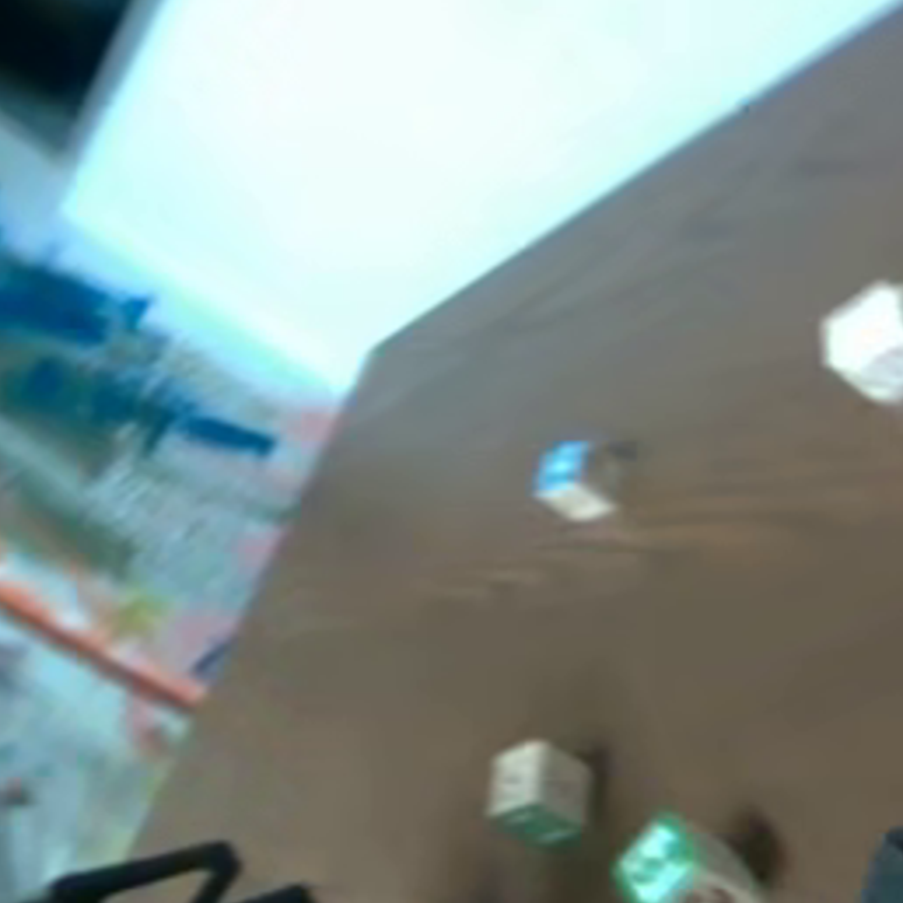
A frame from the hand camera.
[request] With the gripper opened to 9.2 centimetres, will the block at 547,778 fit between the fingers?
[reply] Yes.
[request] Depth reading at the block at 547,778? Use centimetres. Number only.
[reply] 47.1
